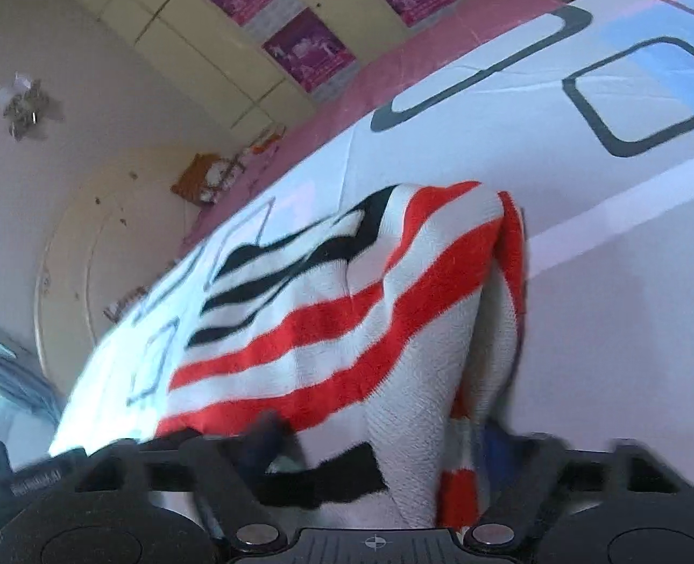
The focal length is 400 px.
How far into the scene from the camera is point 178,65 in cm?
217.1

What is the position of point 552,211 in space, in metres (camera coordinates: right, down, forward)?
(0.097, -0.036, 0.173)

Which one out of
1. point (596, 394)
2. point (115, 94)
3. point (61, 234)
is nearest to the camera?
point (596, 394)

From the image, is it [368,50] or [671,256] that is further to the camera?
[368,50]

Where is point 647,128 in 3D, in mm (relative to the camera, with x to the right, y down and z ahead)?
(152, -85, 153)

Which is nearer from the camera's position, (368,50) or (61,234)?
(61,234)

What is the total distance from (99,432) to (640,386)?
0.644 meters

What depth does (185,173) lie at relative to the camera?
1985 mm

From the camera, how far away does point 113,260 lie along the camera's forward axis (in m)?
1.493

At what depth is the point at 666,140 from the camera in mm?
141

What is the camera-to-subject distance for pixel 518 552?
4.8 cm

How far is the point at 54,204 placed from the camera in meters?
1.391

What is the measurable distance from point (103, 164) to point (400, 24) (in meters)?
1.758

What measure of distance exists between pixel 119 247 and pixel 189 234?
387 millimetres

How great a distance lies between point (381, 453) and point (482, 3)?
1725 mm

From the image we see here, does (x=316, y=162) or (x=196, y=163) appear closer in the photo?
(x=316, y=162)

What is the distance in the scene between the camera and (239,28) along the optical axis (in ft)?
6.632

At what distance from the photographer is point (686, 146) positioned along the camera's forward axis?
0.131 m

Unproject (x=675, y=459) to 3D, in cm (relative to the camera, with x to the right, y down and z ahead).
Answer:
(9.6, 5.0, 7.9)

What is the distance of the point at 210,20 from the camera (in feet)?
6.449

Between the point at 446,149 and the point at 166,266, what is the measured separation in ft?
5.513

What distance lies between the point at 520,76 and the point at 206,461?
322 millimetres

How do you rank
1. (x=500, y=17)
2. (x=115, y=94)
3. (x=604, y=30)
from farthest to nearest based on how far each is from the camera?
(x=115, y=94), (x=500, y=17), (x=604, y=30)
